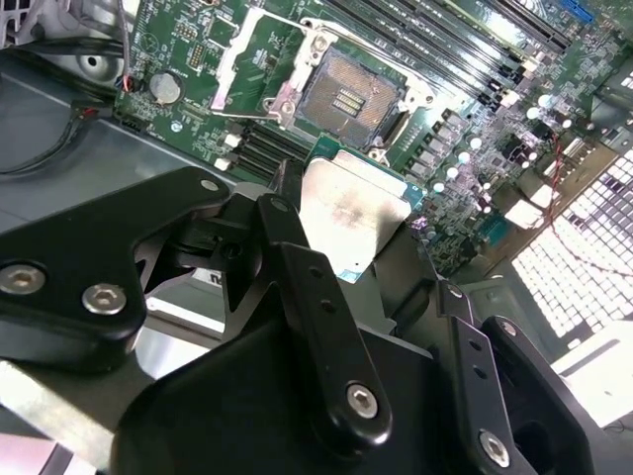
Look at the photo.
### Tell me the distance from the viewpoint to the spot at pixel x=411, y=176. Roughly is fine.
~29 cm

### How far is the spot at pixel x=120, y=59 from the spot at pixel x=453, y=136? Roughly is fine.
~24 cm

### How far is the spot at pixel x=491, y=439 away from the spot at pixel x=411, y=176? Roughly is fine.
~24 cm

